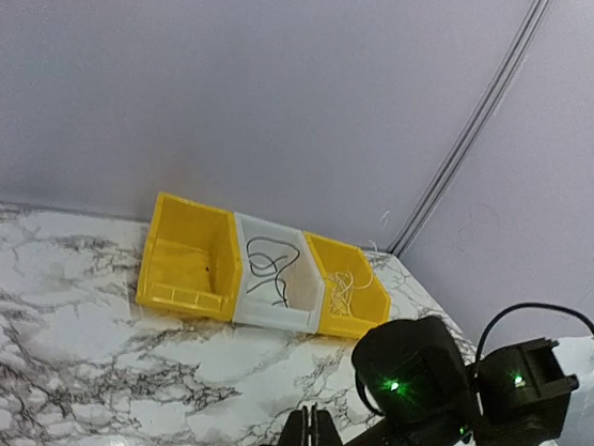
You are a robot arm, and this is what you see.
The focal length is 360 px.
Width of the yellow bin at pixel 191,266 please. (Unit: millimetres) 122 mm
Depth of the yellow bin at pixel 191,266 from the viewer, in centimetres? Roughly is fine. 51 cm
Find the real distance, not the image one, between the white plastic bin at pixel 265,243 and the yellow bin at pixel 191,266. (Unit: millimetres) 129 mm
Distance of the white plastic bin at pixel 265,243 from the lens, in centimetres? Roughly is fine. 58 cm
